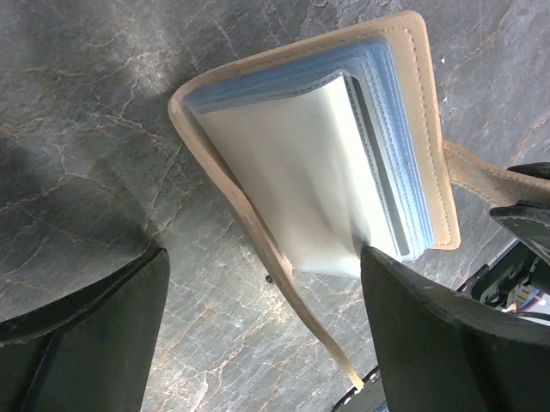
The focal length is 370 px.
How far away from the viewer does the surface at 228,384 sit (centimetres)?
Roughly 21.0 centimetres from the viewpoint.
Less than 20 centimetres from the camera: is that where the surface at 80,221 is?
Yes.
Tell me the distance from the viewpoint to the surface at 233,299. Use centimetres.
Estimated at 18.5 centimetres.
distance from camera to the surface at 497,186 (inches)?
4.1 inches or so.
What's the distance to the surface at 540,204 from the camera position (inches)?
That's 3.9 inches.
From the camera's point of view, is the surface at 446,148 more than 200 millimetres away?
No.
